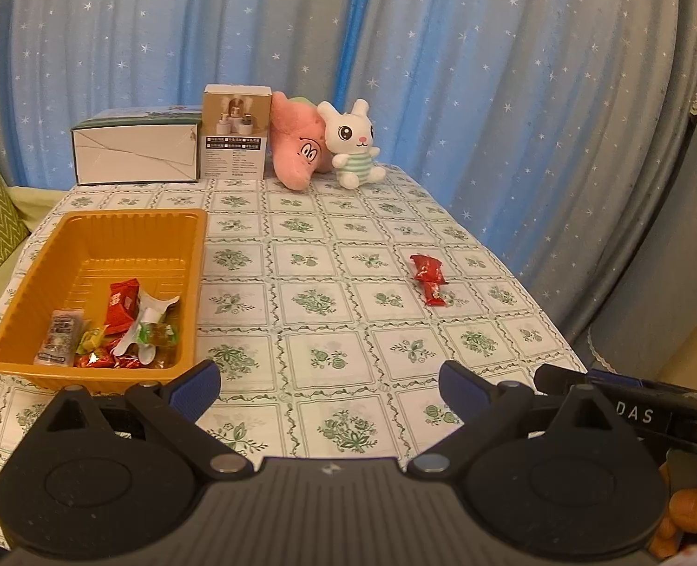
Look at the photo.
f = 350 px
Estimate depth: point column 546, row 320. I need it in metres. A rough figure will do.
0.49 metres
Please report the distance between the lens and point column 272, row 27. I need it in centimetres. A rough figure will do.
70 centimetres
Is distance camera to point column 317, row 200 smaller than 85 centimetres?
yes
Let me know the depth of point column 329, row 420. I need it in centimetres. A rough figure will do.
30 centimetres
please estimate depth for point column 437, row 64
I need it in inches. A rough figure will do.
31 inches
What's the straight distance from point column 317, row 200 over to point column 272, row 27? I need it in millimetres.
527 millimetres
